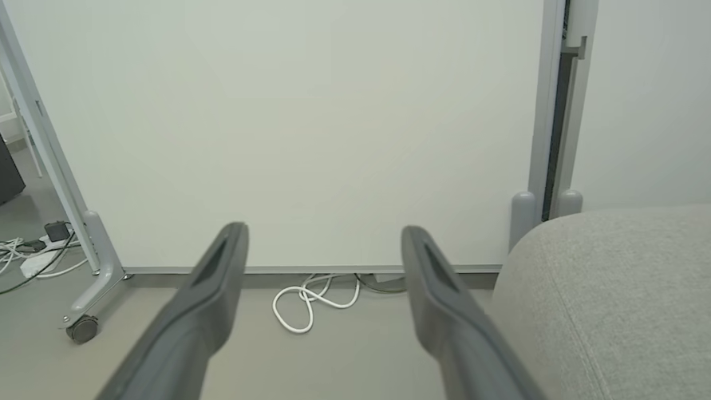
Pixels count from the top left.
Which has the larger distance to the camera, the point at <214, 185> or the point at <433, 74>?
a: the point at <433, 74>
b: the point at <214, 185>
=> b: the point at <214, 185>
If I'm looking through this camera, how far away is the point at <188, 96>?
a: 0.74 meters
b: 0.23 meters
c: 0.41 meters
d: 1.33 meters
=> a: 0.74 meters
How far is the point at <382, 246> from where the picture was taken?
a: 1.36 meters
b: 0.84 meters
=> b: 0.84 meters
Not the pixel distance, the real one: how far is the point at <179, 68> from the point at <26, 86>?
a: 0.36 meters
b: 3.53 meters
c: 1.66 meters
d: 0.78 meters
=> a: 0.36 meters
